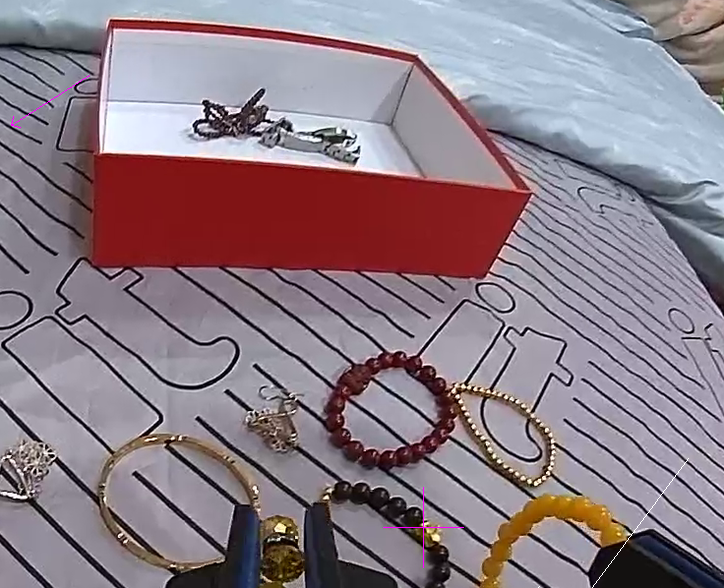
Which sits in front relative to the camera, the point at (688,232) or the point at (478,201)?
The point at (478,201).

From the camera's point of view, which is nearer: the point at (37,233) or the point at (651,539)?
The point at (651,539).

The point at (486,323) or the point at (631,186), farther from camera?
The point at (631,186).

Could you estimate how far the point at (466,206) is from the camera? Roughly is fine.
Approximately 32 cm.

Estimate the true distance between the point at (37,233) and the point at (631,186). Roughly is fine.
Approximately 56 cm.

